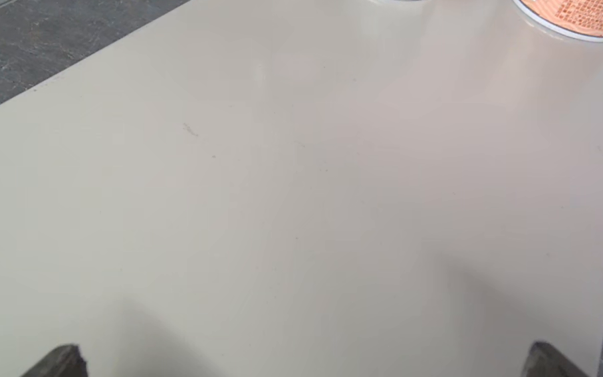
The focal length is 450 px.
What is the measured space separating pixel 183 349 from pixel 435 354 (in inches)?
2.84

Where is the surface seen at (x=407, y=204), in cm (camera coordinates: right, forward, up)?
(3.9, 16.7, -0.4)

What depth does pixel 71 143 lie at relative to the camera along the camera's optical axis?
0.158 meters

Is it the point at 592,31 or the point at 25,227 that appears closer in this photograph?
the point at 25,227

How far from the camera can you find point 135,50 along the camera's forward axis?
189 mm

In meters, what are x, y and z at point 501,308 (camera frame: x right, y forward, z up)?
(0.064, 0.150, -0.035)

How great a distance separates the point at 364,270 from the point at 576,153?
0.381 ft

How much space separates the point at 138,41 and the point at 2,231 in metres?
0.093

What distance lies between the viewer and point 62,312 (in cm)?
12.9

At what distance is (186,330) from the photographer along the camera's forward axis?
0.132m

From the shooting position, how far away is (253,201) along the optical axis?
15.7 centimetres

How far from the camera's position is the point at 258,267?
5.68 inches

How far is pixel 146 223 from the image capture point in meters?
0.147

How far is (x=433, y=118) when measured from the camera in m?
0.193

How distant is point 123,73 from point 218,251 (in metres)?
0.086

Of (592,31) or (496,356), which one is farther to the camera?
(592,31)

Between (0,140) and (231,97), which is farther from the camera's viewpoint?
(231,97)
